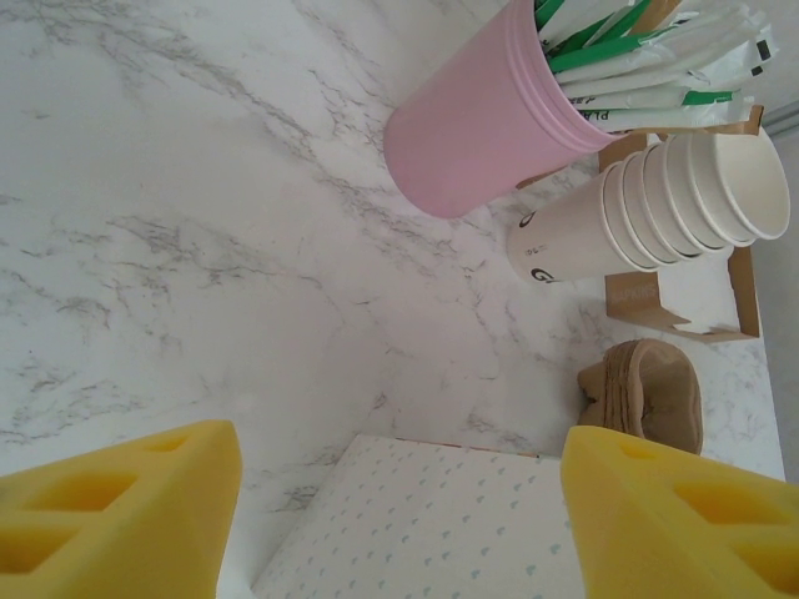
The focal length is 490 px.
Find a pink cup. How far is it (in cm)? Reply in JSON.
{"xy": [492, 124], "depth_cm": 30.4}
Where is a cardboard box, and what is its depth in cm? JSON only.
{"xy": [633, 292], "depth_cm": 48.5}
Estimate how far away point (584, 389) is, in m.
0.454
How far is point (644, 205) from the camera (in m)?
0.320
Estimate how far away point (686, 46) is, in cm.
22.2
